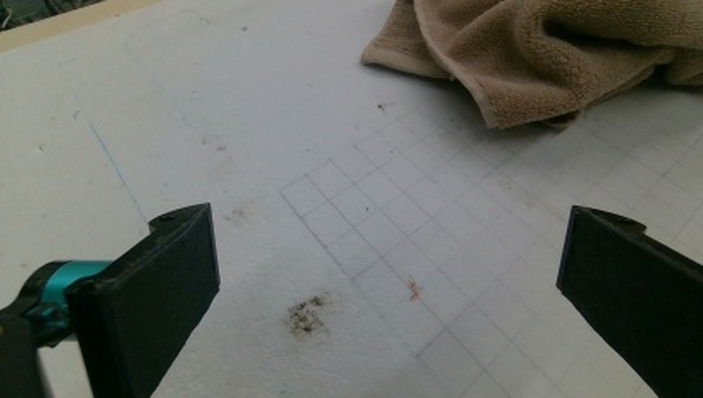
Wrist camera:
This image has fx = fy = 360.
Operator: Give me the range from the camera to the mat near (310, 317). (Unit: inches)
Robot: Roughly 6.9 inches from the viewpoint.
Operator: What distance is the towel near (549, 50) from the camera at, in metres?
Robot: Somewhere near 0.208 metres.
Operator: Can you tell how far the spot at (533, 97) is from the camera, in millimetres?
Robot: I'd say 209 millimetres.
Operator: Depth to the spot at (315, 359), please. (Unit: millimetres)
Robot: The depth is 163 millimetres.
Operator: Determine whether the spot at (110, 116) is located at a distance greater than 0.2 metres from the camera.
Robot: yes
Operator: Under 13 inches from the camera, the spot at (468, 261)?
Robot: yes
